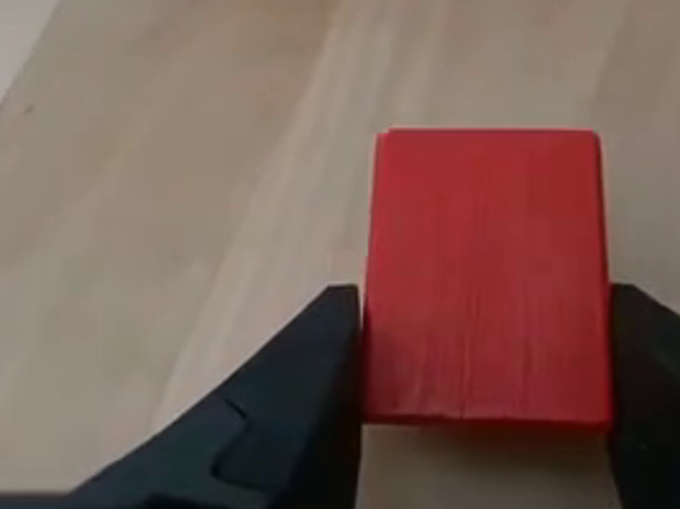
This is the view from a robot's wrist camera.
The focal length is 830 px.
In the real world, how wide is the red block at (x=486, y=272)? Reply in plain English.
Answer: 2.8 cm wide.
